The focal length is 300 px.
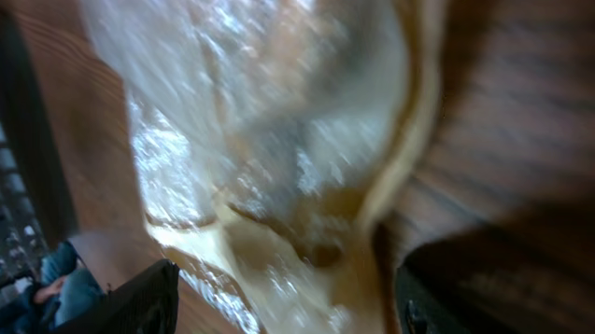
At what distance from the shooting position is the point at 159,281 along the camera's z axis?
80mm

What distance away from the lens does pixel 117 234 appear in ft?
1.058

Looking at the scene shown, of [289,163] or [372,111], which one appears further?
[289,163]

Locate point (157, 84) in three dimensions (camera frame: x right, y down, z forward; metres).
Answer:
(-0.073, -0.043, 0.157)

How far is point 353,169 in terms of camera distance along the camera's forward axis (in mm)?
97

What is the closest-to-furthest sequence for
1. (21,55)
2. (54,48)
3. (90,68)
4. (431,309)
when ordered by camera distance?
(431,309) → (90,68) → (54,48) → (21,55)

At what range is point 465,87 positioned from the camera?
0.235 ft

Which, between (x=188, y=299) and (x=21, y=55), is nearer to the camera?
(x=188, y=299)

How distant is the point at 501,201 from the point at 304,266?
0.066m

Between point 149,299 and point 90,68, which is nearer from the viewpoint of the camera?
point 149,299

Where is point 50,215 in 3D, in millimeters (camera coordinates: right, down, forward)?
(-358, 70, 432)

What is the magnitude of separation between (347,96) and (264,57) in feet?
0.109

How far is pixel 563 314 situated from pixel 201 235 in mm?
118

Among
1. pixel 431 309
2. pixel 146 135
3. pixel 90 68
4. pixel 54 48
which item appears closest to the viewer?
pixel 431 309

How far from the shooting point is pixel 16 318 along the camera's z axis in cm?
131.0

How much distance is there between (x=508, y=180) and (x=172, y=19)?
0.143 metres

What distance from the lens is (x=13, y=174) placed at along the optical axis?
14.61 inches

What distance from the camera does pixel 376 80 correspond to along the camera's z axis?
83mm

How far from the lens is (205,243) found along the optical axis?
12.8 centimetres

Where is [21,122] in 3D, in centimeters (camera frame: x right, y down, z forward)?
(-33.4, -5.4, 36.0)

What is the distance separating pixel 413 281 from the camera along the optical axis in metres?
0.081

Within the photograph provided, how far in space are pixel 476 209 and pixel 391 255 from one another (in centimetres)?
3.2

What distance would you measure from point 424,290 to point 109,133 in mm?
254
